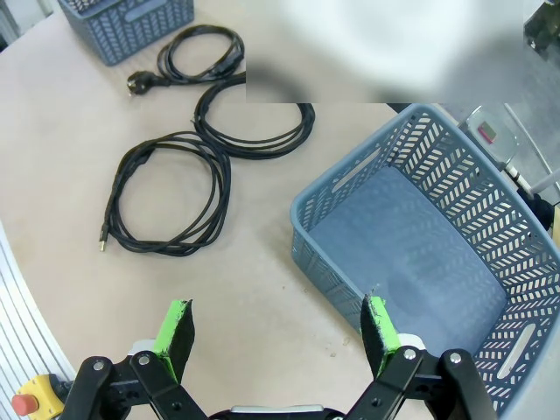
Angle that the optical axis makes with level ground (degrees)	68
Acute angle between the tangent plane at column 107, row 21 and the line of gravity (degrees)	5
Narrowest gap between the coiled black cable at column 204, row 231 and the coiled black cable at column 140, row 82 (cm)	8
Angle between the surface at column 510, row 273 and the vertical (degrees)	2
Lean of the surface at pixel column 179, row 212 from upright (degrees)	90
